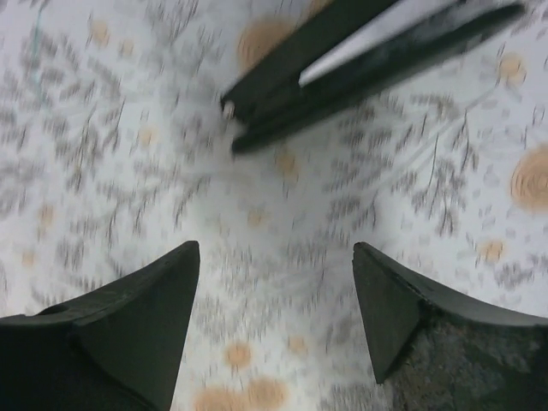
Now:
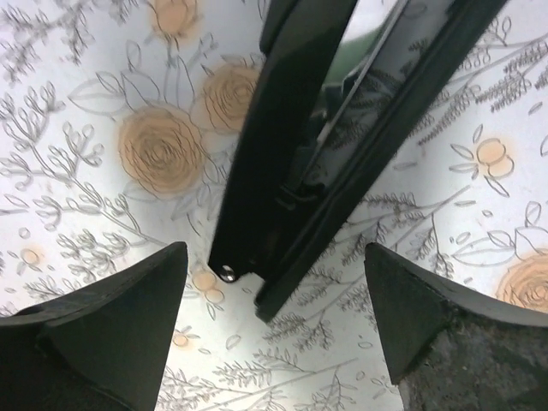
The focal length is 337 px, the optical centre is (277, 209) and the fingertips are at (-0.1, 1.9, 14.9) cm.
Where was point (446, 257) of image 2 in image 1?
[474, 149]
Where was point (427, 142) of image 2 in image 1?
[466, 54]
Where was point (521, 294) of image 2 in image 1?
[529, 181]
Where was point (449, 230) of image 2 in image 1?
[476, 126]
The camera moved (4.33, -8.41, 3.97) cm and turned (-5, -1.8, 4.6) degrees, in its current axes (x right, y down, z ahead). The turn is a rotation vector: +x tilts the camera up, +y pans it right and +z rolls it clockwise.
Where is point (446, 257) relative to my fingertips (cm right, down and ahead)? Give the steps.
Match in image 1: (474, 149)
Lens distortion: small
Without the rotation = (474, 149) rotated by (5, 1.8, -4.6) degrees = (486, 100)
Shift in y = 100 - 257 = -157 px
Pixels from centre = 100 - 209 = -109 px
Depth = (focal length · move down - pixels from centre · move ahead) / shift = (337 · (-8.41) - (-109) · 3.97) / (-157) = (-2834.17 - (-432.73)) / (-157) = -2401.44 / (-157) = 15.3 cm
Right of the camera = (x - centre x) · depth / focal length = (446 - 277) · 15.3 / 337 = 7.7 cm
Down from the camera = (y - centre y) · depth / focal length = (257 - 209) · 15.3 / 337 = 2.2 cm
Offset = (right, down, depth) - fingertips = (7.7, 2.2, 15.3) - (-0.1, 1.9, 14.9) = (7.8, 0.3, 0.4) cm
Is that point where the fingertips would close? no
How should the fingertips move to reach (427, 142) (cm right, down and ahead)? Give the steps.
Match in image 1: (466, 54)
Lens distortion: small
Without the rotation = (466, 54) rotated by (5, 1.8, -4.6) degrees = (475, -3)
Shift in y = -3 - 142 = -145 px
Pixels from centre = -3 - 209 = -212 px
Depth = (focal length · move down - pixels from centre · move ahead) / shift = (337 · (-8.41) - (-212) · 3.97) / (-145) = (-2834.17 - (-841.64)) / (-145) = -1992.53 / (-145) = 13.7 cm
Right of the camera = (x - centre x) · depth / focal length = (427 - 277) · 13.7 / 337 = 6.1 cm
Down from the camera = (y - centre y) · depth / focal length = (142 - 209) · 13.7 / 337 = -2.7 cm
Offset = (right, down, depth) - fingertips = (6.1, -2.7, 13.7) - (-0.1, 1.9, 14.9) = (6.2, -4.6, -1.2) cm
Is that point where the fingertips would close? no
